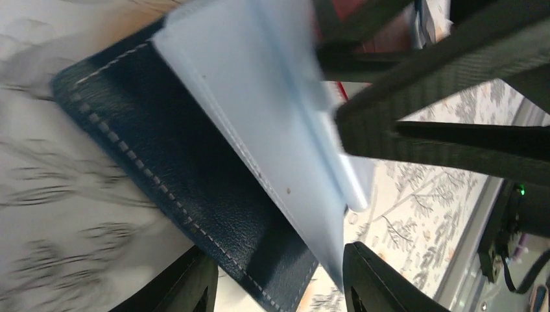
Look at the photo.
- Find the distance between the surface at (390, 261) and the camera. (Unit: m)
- About 0.185 m.
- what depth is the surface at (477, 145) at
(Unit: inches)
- About 3.0 in.
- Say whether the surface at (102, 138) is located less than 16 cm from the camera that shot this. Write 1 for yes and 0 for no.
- 1
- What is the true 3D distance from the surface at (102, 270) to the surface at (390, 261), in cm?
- About 16.9 cm.
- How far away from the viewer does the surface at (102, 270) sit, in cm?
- About 7.8 cm.
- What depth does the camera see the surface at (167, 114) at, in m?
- About 0.072 m.
